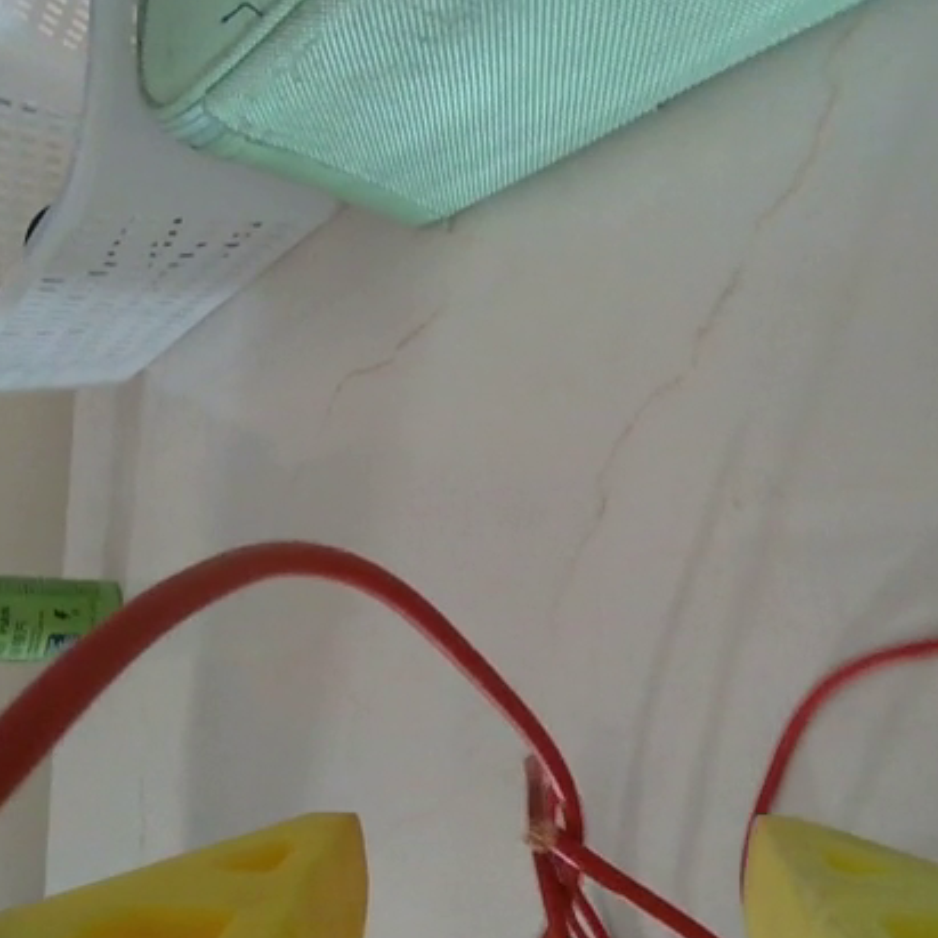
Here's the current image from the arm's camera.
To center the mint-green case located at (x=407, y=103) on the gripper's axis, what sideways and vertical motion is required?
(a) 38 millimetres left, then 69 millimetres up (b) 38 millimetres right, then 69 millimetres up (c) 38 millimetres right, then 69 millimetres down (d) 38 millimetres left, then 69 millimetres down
(a) 38 millimetres left, then 69 millimetres up
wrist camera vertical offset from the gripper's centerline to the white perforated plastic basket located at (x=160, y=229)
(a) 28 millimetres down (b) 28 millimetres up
(b) 28 millimetres up
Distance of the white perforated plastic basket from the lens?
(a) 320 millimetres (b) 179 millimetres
(a) 320 millimetres
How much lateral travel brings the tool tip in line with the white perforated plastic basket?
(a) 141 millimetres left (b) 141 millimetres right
(a) 141 millimetres left
